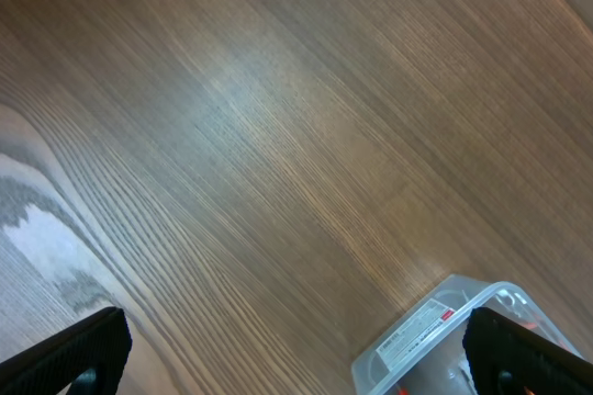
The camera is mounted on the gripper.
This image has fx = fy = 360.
Looking down the gripper's axis, how far ahead of the tips is the container near 415,356, in centimetres? Return JSON. -> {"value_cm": 13.9}
Which one, up or down in the camera frame, makes the tool point straight at the container near 415,356? Return JSON. -> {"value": "down"}
What's the lateral misalignment of the container near 415,356 relative to the jaws, in centimetres? Return JSON. Use signs: + is right. -> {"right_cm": 9.7}
